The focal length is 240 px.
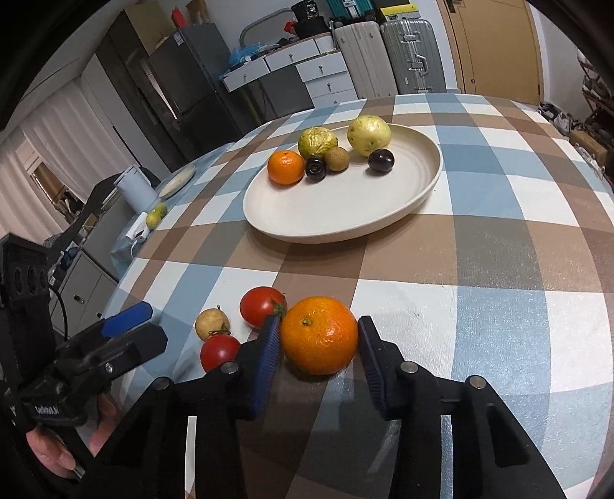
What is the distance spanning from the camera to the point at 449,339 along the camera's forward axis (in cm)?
11.1

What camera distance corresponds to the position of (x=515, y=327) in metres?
0.10

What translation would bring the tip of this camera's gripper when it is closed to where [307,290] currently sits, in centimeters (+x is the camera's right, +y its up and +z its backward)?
(-0.8, 1.9, -3.7)

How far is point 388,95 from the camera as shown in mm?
1359

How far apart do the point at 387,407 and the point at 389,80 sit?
1890mm

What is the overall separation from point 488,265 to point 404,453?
13.3 centimetres

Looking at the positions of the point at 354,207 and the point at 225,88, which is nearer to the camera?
the point at 354,207

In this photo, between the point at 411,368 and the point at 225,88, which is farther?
the point at 225,88

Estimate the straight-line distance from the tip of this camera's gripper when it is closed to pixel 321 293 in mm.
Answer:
35

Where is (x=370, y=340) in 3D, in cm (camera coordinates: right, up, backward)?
(2.2, -3.2, -9.5)

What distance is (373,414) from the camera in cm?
10.2

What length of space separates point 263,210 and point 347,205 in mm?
83

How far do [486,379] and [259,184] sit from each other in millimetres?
270

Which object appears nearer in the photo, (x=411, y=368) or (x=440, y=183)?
(x=411, y=368)

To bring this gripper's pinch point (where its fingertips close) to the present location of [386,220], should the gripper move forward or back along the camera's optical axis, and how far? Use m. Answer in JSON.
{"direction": "forward", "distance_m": 0.022}

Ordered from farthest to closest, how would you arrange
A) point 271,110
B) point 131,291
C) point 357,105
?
point 271,110 > point 357,105 > point 131,291

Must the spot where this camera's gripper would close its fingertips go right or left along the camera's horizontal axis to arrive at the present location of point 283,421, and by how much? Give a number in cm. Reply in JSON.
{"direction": "left", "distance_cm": 2.1}

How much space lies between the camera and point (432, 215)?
0.550 ft

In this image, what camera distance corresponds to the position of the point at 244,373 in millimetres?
76

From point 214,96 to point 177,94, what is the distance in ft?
1.64

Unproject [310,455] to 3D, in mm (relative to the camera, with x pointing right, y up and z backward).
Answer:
(-4, -102, -96)

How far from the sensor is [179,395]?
0.06 m

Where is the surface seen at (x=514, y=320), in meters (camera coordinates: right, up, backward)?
(0.115, -0.032, -0.099)

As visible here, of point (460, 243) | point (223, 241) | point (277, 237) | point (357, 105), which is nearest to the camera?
point (460, 243)

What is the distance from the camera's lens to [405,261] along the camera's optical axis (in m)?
0.15

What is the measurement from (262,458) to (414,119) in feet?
1.41

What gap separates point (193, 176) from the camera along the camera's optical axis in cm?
82.8
